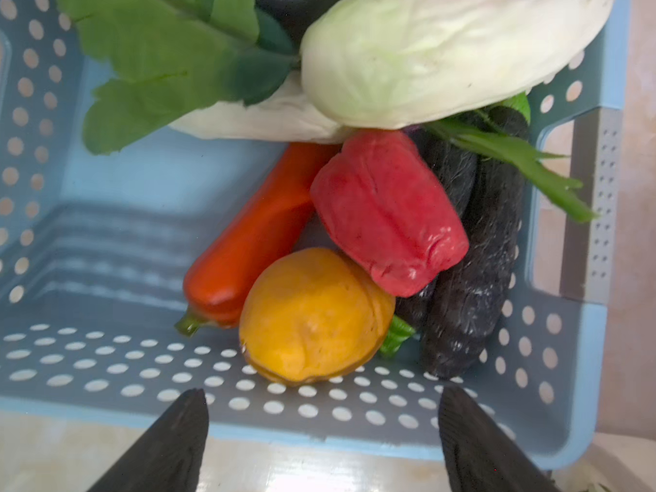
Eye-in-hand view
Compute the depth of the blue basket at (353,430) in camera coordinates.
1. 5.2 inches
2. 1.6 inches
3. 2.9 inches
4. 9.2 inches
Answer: 1. 5.2 inches
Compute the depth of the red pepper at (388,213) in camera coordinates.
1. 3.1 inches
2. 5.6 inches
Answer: 2. 5.6 inches
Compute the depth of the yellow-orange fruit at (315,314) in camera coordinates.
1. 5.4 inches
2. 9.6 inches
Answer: 1. 5.4 inches
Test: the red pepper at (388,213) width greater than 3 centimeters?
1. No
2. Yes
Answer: 2. Yes
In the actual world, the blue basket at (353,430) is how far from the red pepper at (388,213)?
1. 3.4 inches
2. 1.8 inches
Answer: 1. 3.4 inches
